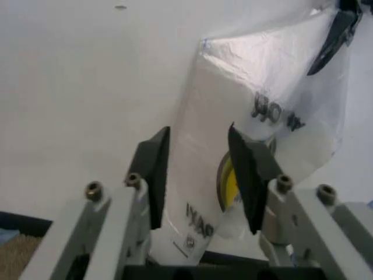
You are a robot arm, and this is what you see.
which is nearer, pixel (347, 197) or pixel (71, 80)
pixel (71, 80)

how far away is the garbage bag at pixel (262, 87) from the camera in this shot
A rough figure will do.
roughly 23 cm

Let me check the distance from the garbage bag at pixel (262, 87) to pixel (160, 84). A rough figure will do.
roughly 14 cm

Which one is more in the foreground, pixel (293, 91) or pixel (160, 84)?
pixel (293, 91)

